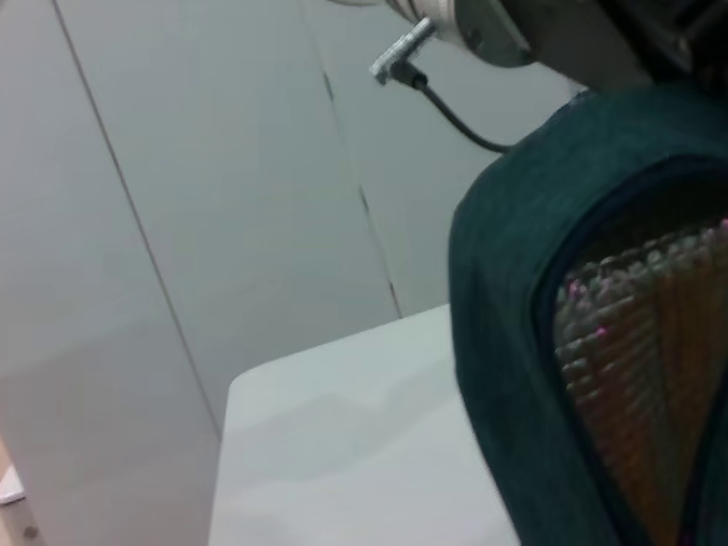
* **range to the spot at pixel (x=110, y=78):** 1.34m
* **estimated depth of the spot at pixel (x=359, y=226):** 1.38m
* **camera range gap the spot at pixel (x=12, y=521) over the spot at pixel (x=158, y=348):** 0.40m
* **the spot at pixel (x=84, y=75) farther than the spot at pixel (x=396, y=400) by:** 0.76m
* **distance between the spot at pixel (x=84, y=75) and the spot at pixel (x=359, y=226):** 0.47m
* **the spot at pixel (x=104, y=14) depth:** 1.32m
